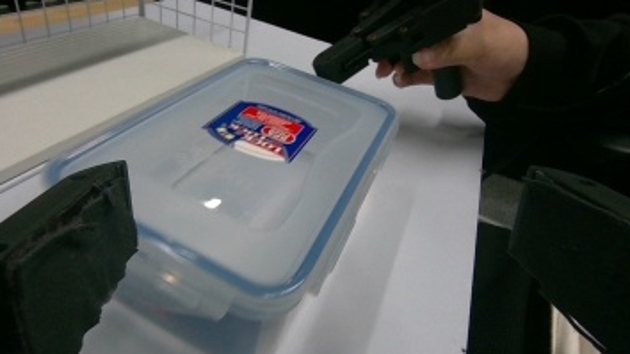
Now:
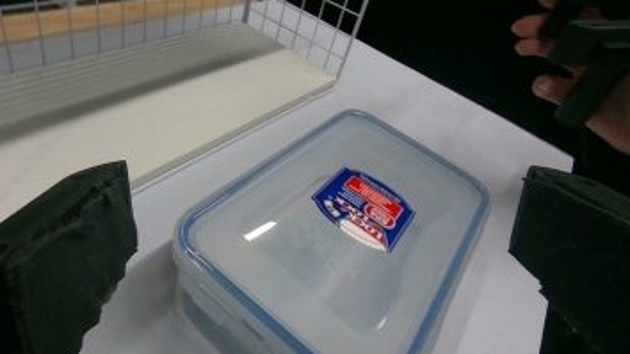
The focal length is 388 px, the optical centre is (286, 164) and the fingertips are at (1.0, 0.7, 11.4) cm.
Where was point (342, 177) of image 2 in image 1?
[237, 108]
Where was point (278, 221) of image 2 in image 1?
[165, 149]
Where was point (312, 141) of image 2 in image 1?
[203, 85]
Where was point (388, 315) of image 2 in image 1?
[292, 213]
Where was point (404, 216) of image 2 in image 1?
[305, 132]
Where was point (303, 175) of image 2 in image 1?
[195, 112]
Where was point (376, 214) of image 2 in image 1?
[274, 133]
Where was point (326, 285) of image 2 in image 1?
[220, 197]
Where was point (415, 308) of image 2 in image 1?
[321, 206]
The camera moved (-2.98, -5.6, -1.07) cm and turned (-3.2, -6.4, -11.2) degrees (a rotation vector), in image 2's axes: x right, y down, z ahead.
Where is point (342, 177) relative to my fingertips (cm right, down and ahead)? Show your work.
In image 1: (237, 108)
Lens distortion: small
Without the rotation = (237, 108) rotated by (3.2, 6.4, 11.2) degrees = (294, 82)
Disparity in y = 82 - 177 = -95 px
Pixels from centre = 82 - 164 = -82 px
Depth = (focal length * move down - pixels from centre * move ahead) / disparity = (388 * (-5.6) - (-82) * (-1.07)) / (-95) = (-2172.8 - 87.74) / (-95) = -2260.54 / (-95) = 23.8 cm
Right of the camera = (x - centre x) * depth / focal length = (342 - 286) * 23.8 / 388 = 3.4 cm
Down from the camera = (y - centre y) * depth / focal length = (177 - 164) * 23.8 / 388 = 0.8 cm
Offset = (right, down, depth) - fingertips = (3.4, 0.8, 23.8) - (1.0, 0.7, 11.4) = (2.4, 0.1, 12.4) cm
Would closing now pinch that exact spot? no
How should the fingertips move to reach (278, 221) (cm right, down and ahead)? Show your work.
In image 1: (165, 149)
Lens distortion: small
Without the rotation = (165, 149) rotated by (3.2, 6.4, 11.2) degrees = (218, 109)
Disparity in y = 109 - 221 = -112 px
Pixels from centre = 109 - 164 = -55 px
Depth = (focal length * move down - pixels from centre * move ahead) / disparity = (388 * (-5.6) - (-55) * (-1.07)) / (-112) = (-2172.8 - 58.85) / (-112) = -2231.65 / (-112) = 19.9 cm
Right of the camera = (x - centre x) * depth / focal length = (278 - 286) * 19.9 / 388 = -0.4 cm
Down from the camera = (y - centre y) * depth / focal length = (221 - 164) * 19.9 / 388 = 2.9 cm
Offset = (right, down, depth) - fingertips = (-0.4, 2.9, 19.9) - (1.0, 0.7, 11.4) = (-1.4, 2.2, 8.5) cm
Would closing now pinch that exact spot? no
